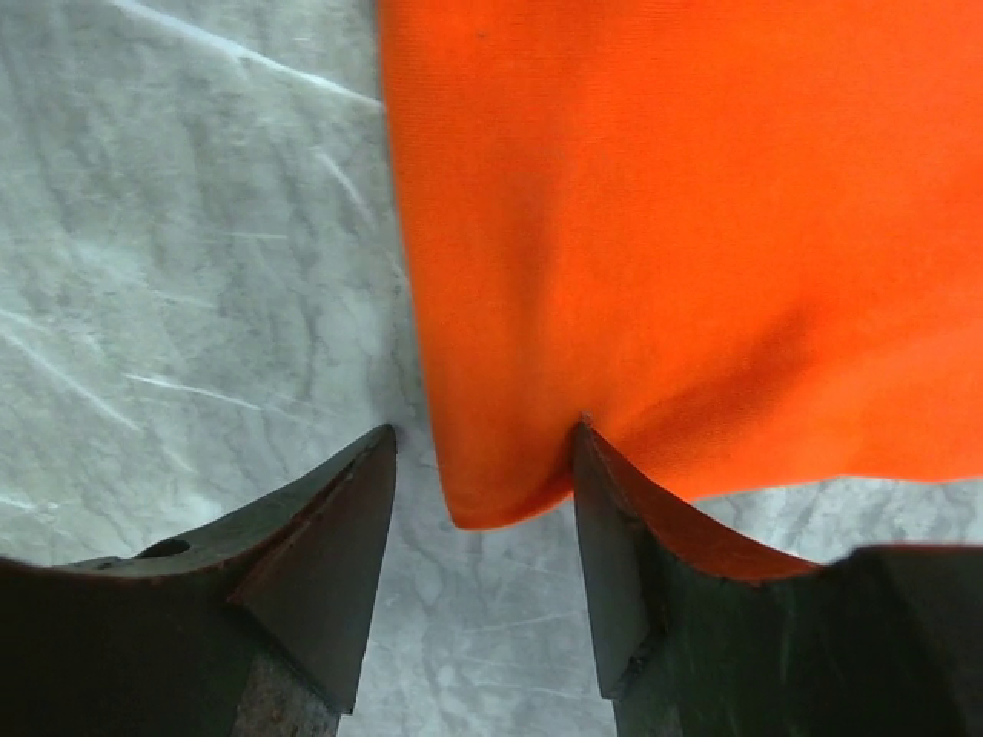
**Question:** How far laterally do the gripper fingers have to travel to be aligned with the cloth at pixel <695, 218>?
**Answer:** 0.045 m right

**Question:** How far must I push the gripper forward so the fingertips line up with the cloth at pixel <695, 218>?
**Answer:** about 0.023 m

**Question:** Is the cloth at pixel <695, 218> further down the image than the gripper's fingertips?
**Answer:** no

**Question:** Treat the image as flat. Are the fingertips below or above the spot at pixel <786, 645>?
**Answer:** above

